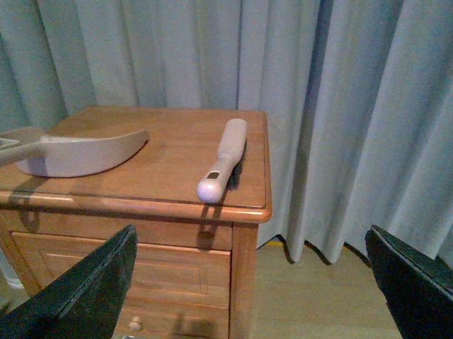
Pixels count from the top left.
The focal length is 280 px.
(1) What's the lateral misalignment of the pale handle at [16, 153] relative to the jaws? (in meters) A rough figure will do.
Solution: 0.28m left
(2) How far must you still advance to be level with the pale handle at [16, 153]? (in meters) A rough figure will do.
Solution: 0.25m
